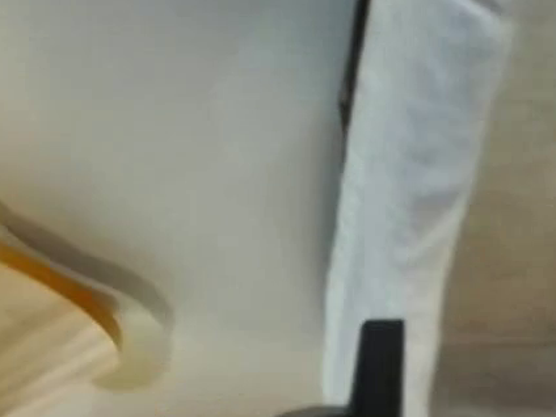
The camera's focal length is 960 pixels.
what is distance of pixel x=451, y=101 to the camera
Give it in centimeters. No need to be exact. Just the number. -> 15
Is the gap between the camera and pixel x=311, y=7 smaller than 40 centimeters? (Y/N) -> Y.
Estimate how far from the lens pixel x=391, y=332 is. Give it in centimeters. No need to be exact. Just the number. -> 15
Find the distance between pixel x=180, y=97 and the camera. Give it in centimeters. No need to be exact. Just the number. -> 25
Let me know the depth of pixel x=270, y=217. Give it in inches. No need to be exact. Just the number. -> 11
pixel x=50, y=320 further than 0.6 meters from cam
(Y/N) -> N.
